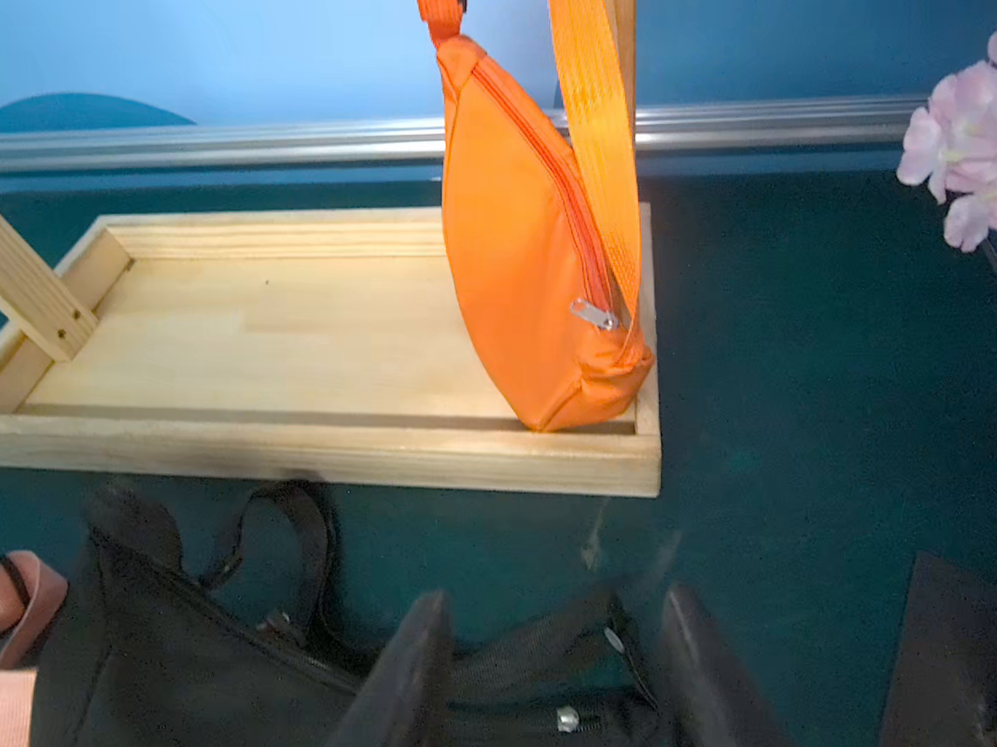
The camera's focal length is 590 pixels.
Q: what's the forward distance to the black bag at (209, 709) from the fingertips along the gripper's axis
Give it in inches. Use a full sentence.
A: The black bag at (209, 709) lies ahead of the gripper tips, along the gripper axis, by 5.0 inches.
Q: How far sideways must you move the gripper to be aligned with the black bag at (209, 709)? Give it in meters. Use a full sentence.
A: The sideways correction needed to align the end effector with the black bag at (209, 709) is 0.182 meters left.
